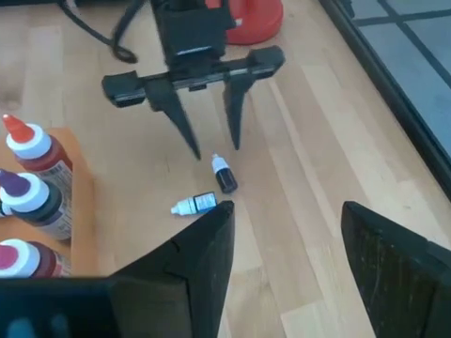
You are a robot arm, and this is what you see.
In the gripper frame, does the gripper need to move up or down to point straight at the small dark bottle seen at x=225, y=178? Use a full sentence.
To aim directly at the small dark bottle seen at x=225, y=178, the end effector must shift, in its own frame, down.
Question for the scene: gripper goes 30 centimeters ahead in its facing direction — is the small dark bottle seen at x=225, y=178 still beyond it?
No
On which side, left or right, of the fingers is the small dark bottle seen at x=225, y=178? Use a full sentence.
The small dark bottle seen at x=225, y=178 is positioned to the gripper's left.
